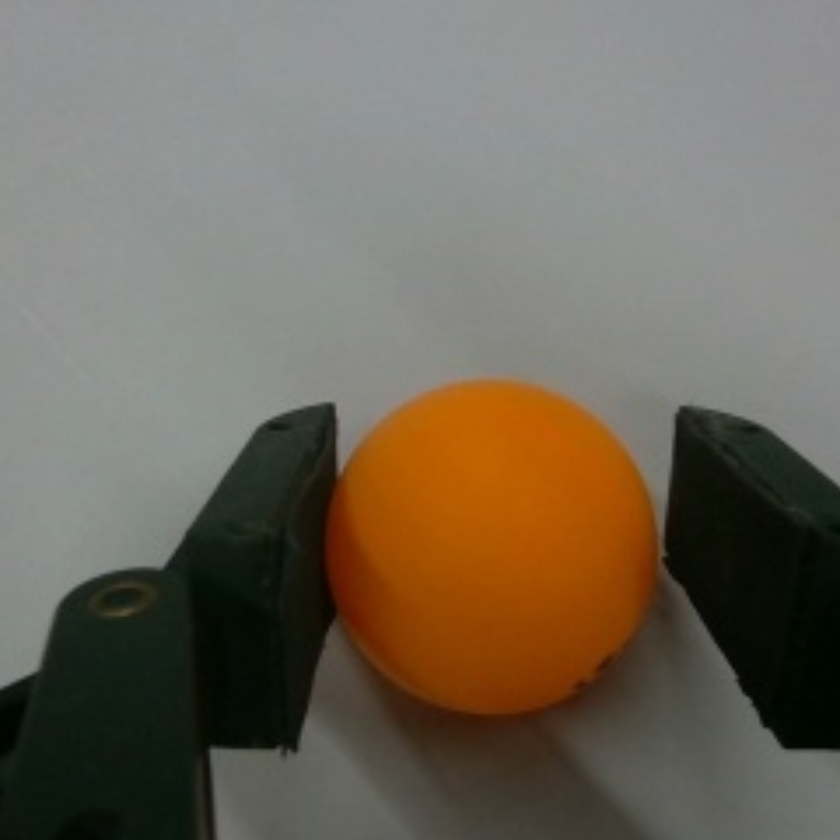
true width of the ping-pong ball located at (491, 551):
0.036 meters
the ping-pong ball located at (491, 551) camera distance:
0.078 meters
